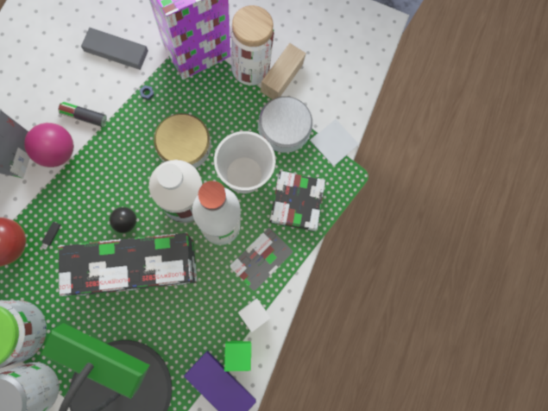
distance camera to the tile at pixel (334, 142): 30.0 inches
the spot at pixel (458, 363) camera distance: 56.9 inches
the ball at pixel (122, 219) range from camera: 26.7 inches
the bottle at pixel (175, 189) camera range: 23.0 inches
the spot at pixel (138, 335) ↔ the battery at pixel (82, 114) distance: 13.7 inches
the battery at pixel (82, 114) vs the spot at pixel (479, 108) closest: the battery at pixel (82, 114)
